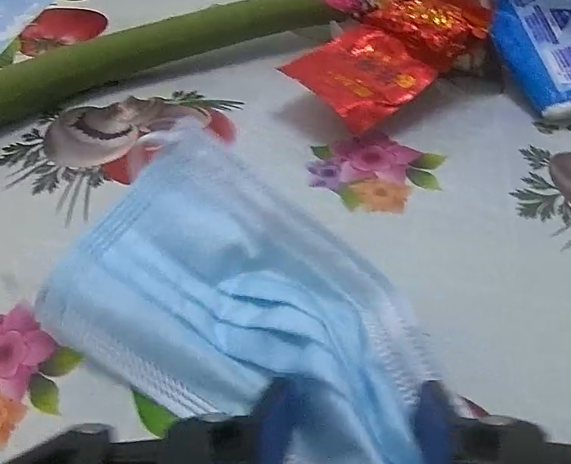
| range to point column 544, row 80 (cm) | 27.4 |
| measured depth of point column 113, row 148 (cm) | 27.0 |
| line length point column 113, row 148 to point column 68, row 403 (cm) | 13.6 |
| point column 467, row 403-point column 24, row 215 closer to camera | point column 467, row 403 |
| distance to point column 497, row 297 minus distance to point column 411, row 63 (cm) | -7.2 |
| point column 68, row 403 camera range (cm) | 17.6 |
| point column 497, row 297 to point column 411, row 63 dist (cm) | 13.1 |
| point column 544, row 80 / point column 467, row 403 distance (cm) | 19.1 |
